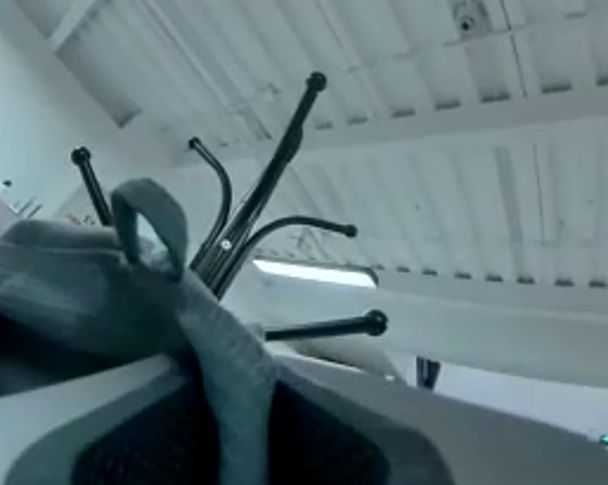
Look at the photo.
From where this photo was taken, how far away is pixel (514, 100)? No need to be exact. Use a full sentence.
The camera sees pixel (514, 100) at a depth of 1.4m.
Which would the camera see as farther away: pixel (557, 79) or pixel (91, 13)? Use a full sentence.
Looking at pixel (557, 79) and pixel (91, 13), the one further back is pixel (91, 13).
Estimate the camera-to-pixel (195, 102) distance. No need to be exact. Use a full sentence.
Pixel (195, 102) is at a depth of 2.3m.
